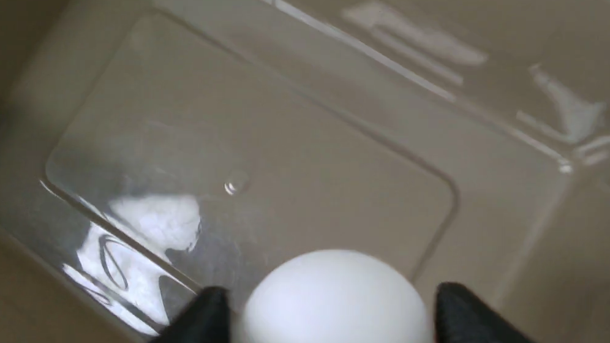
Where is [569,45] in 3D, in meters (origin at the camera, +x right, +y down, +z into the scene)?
(0.097, -0.046, 0.205)

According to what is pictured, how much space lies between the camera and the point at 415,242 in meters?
0.237

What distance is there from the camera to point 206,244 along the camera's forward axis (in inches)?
10.13

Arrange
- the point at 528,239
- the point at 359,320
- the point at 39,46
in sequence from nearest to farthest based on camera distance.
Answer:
the point at 359,320 → the point at 528,239 → the point at 39,46

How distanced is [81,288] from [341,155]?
13.8 centimetres

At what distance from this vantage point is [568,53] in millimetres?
208

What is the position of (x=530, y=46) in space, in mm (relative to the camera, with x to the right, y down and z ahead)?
(88, -49, 217)

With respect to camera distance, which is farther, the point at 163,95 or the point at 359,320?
the point at 163,95

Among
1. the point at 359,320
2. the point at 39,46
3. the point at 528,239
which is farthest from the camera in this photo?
the point at 39,46

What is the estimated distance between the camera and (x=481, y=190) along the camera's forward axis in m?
0.235

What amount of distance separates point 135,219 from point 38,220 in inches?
1.93

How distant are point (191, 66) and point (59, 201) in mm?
93

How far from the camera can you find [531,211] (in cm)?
22.9

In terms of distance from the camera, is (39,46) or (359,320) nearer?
(359,320)

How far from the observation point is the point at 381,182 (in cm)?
24.4

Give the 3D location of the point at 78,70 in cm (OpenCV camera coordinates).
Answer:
(-11.5, -5.1, 28.6)

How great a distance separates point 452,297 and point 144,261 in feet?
0.619

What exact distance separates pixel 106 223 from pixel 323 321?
19.5 centimetres

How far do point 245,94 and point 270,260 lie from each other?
0.079 m

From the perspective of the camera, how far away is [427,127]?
0.243m

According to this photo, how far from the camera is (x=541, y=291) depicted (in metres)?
0.223

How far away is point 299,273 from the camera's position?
106 mm

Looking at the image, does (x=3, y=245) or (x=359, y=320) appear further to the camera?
(x=3, y=245)
